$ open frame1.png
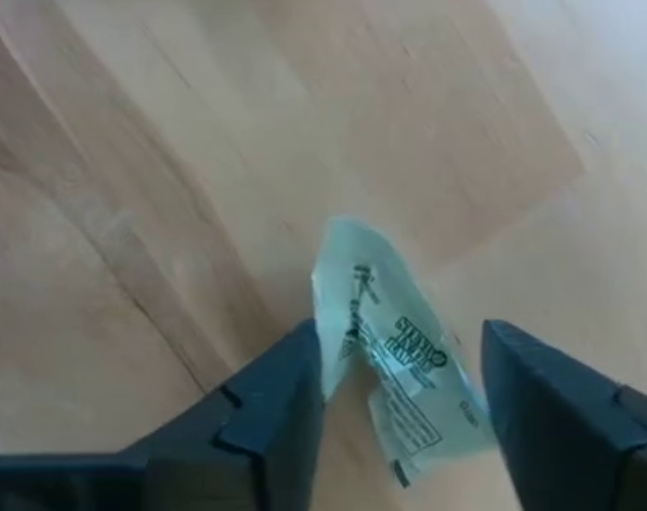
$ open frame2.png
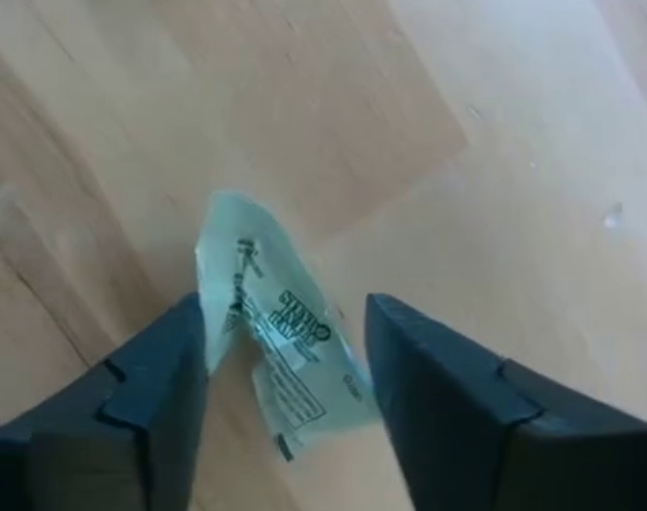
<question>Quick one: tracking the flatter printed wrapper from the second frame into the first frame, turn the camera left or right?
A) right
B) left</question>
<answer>A</answer>
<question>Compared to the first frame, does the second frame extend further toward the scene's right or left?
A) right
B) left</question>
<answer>A</answer>
